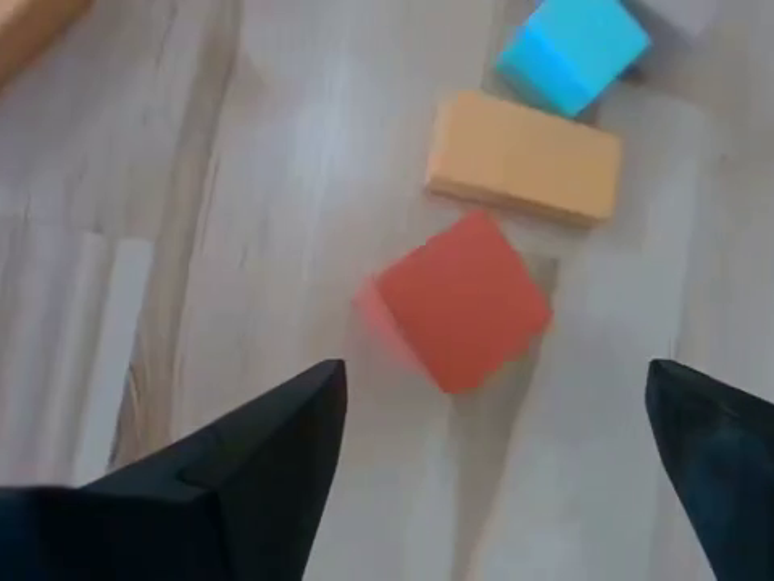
1. If this photo were converted to a disparity image with closer points shown lighter, which would be lighter, the orange block at (524, 157) or the red block at (460, 302)?
the red block
2. In a depth visualization where nearer surfaces are drawn brighter, which would appear darker, the red block at (460, 302) or the orange block at (524, 157)?
the orange block
3. In a NumPy image array indexed as img[row, col] with row 0 at the top, is the row index of the red block at (460, 302) larger than that of the orange block at (524, 157)?
yes
